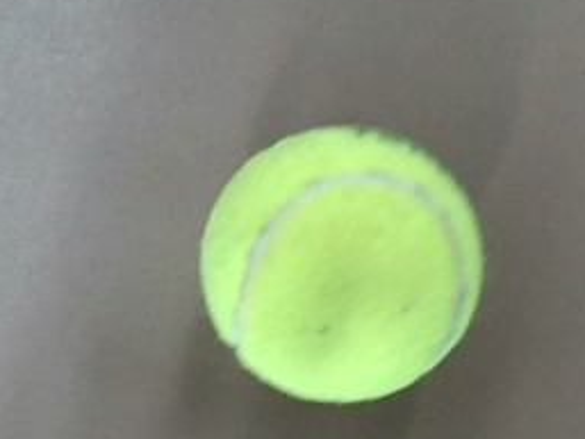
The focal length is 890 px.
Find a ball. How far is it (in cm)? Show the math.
Position in the image: (340, 239)
Edges: (201, 264), (483, 264)
Size in the image = 483 - 201 = 282 px
Real size ≈ 6.1 cm
Depth = focal length · real size / size in the image = 890 · 6.1 / 282 = 19.3 cm
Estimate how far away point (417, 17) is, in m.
0.23
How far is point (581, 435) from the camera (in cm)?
24.6
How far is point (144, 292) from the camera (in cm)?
22.8
